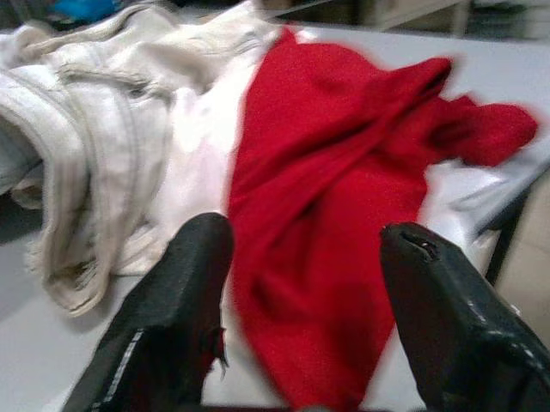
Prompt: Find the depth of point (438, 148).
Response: 0.213 meters

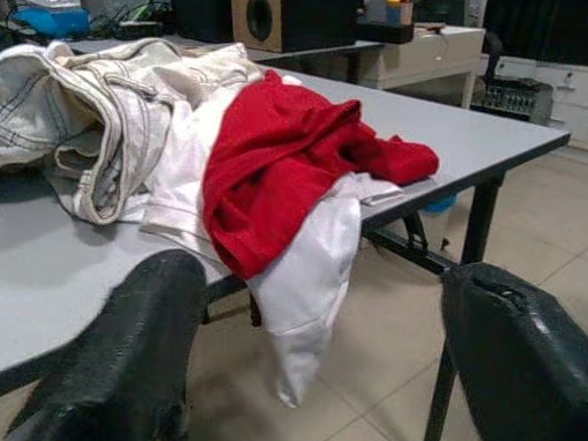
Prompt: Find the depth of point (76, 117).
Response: 0.388 meters

